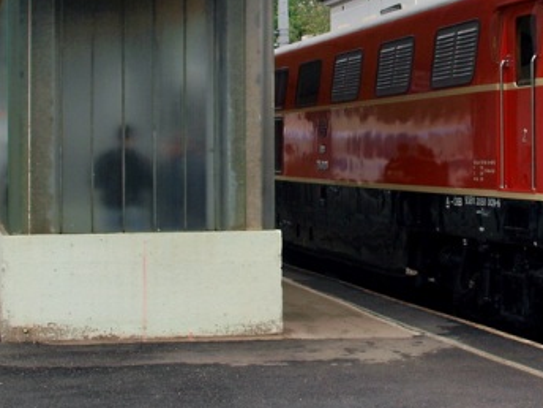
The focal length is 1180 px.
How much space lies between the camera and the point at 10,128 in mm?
9375

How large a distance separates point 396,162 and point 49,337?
14.6 ft

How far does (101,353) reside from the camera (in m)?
8.88

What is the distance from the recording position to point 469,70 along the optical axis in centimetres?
1034

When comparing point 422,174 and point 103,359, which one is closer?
point 103,359

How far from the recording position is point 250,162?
380 inches

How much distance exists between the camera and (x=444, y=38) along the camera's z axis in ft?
36.0

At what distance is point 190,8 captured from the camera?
9.49 meters

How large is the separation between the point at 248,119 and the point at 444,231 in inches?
99.8

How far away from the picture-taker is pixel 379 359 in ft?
28.2

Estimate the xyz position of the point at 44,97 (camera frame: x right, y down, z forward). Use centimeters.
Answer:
(-175, -83, 927)

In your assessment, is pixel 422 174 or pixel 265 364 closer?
pixel 265 364

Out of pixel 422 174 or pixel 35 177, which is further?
pixel 422 174

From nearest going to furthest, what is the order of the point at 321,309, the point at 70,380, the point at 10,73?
1. the point at 70,380
2. the point at 10,73
3. the point at 321,309

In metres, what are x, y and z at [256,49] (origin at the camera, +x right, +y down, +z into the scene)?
(-0.12, -1.25, 9.56)

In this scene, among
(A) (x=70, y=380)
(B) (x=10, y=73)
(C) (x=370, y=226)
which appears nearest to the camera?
(A) (x=70, y=380)

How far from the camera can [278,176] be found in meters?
16.8

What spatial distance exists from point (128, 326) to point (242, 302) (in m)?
0.90

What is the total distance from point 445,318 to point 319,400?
3.44 metres

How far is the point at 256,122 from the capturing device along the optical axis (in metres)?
9.65

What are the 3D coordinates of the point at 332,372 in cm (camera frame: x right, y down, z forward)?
(42, 114, 813)

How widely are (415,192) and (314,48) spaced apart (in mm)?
4121

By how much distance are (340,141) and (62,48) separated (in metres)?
5.36
